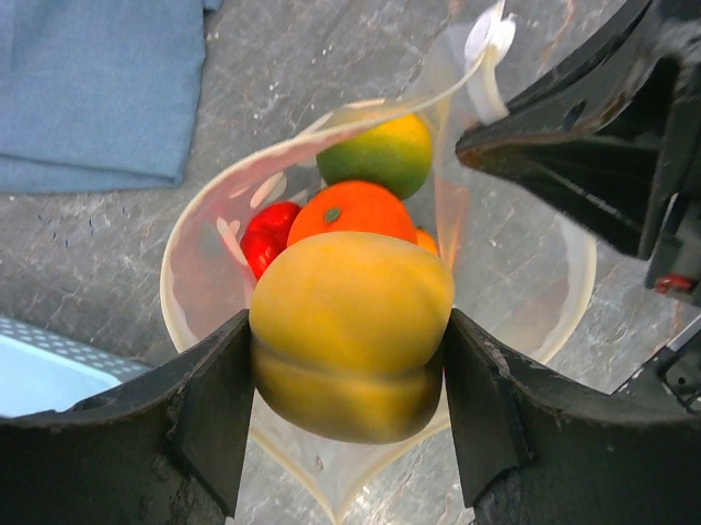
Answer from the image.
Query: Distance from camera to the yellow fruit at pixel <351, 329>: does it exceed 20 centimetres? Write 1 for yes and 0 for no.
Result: 0
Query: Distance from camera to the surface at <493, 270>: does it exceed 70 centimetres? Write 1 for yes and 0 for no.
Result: 0
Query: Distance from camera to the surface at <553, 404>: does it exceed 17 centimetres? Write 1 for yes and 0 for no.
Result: 0
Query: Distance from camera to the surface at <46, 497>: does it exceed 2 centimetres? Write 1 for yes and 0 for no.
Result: 1
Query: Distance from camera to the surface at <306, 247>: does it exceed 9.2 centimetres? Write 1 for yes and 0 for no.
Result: 1
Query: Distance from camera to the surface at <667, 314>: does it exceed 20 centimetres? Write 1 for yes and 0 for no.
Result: 1
